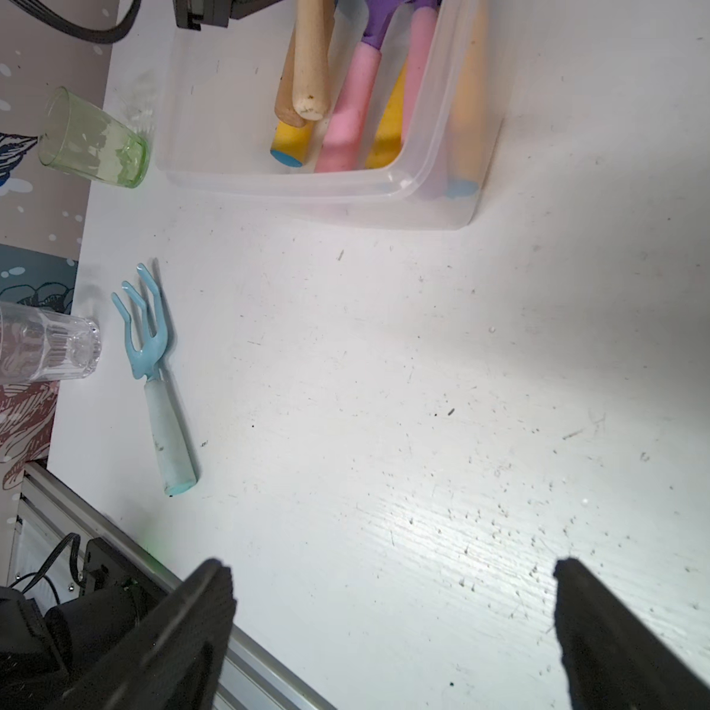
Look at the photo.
In this image, is the pink handle seen at column 347, row 122 less than 10 centimetres from the tips of the fingers?
[A] No
[B] Yes
A

